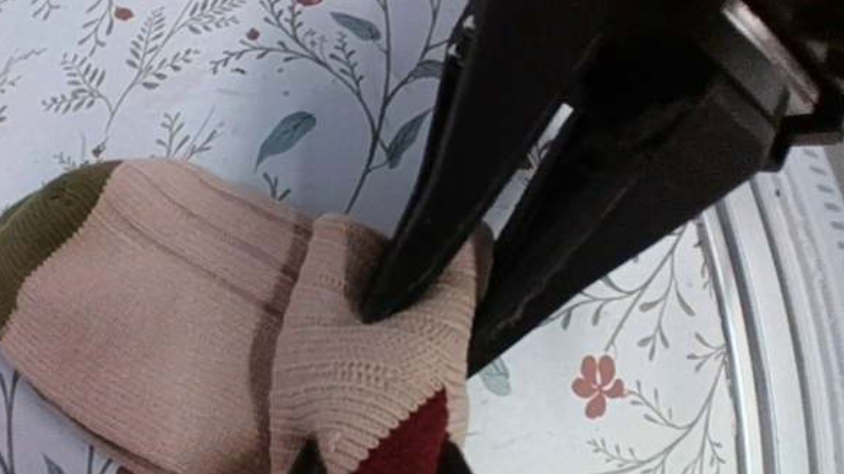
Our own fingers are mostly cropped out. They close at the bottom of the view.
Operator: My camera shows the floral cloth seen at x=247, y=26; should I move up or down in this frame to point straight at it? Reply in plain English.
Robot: Up, in the camera frame.
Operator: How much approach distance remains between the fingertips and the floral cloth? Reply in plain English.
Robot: Still 13.1 centimetres.
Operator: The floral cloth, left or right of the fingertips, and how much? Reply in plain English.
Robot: That's 5.3 centimetres left.
